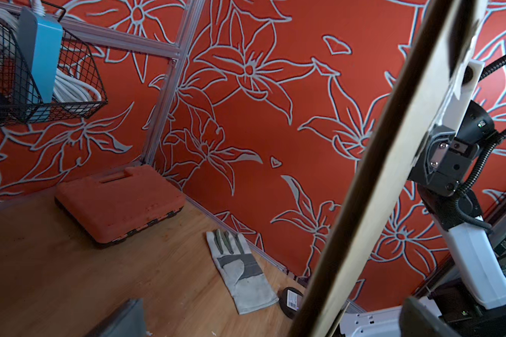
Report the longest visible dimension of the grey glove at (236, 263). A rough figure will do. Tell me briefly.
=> Lengthwise, the grey glove at (236, 263) comes in at around 0.25 m.
